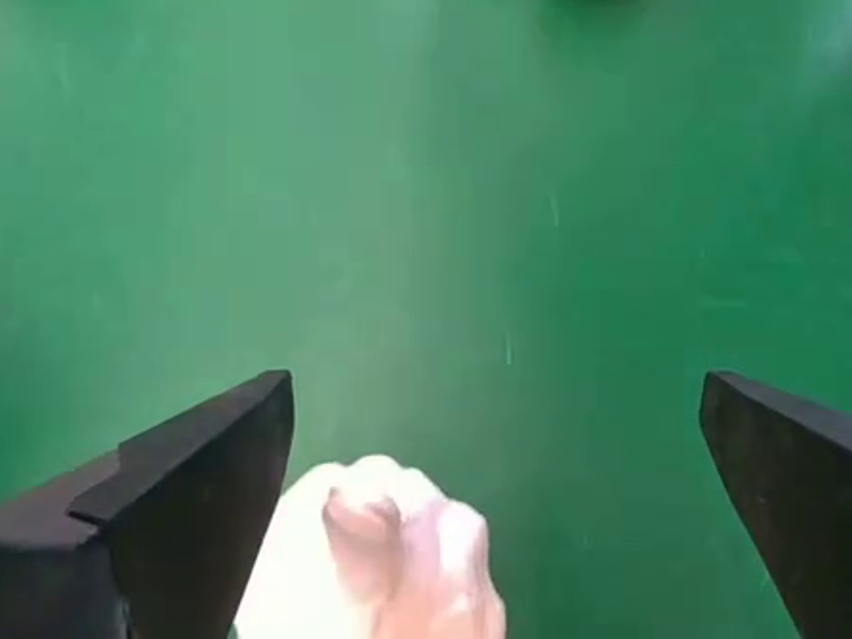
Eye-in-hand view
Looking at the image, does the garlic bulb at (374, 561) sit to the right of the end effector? No.
